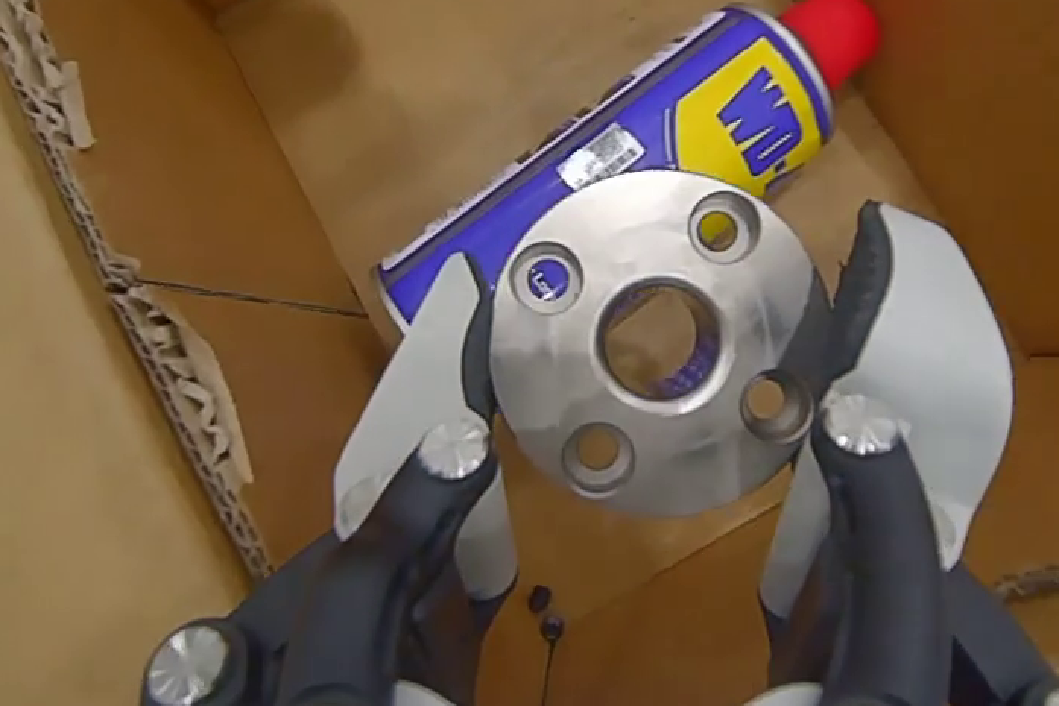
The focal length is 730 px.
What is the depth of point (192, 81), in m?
0.234
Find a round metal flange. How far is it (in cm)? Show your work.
Location: (690, 434)
Edge pixels: (633, 511), (678, 173)
Size in pixels = √((678 − 633)² + (511 − 173)²) = 341 px
Physical size ≈ 5.3 cm
Depth = focal length × physical size ÷ size in pixels = 730 × 5.3 ÷ 341 = 11.3 cm
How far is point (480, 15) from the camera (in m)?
0.302
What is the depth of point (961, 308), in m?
0.087
